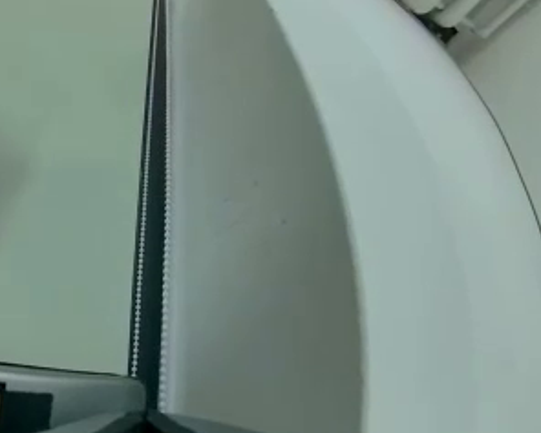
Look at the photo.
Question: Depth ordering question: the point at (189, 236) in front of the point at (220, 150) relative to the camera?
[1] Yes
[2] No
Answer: [2] No

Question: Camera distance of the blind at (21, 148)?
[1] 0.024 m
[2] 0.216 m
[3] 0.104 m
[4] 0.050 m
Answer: [2] 0.216 m

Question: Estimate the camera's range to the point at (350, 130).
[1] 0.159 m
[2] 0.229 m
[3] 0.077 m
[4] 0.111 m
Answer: [4] 0.111 m

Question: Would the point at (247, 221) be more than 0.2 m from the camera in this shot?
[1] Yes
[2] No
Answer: [2] No

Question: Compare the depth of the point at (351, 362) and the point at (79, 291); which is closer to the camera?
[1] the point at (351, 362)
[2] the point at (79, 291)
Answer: [1] the point at (351, 362)

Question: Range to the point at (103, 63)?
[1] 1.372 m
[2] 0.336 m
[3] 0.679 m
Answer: [2] 0.336 m

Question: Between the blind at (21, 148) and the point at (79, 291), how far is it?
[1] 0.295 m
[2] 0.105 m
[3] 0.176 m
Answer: [3] 0.176 m

